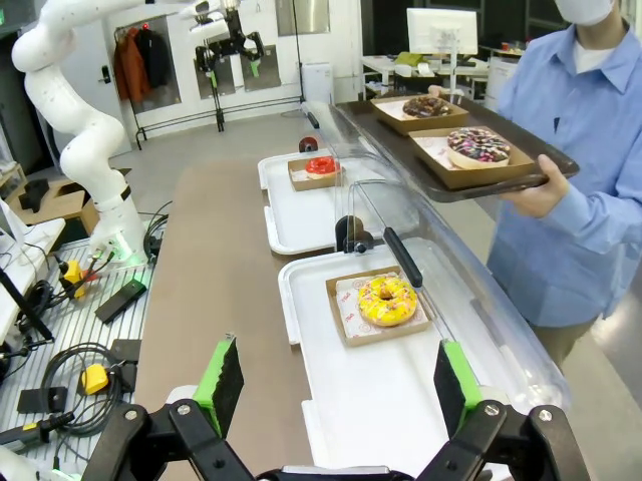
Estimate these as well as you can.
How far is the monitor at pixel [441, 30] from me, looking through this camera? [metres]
2.176 metres or so.
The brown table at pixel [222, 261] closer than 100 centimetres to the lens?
yep
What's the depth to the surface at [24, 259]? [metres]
It's about 0.880 metres away.
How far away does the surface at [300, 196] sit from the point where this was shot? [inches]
Approximately 34.2 inches.
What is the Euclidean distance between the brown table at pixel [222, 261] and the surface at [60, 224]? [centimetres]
About 83.6 centimetres, straight-line.
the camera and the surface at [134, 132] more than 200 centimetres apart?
yep
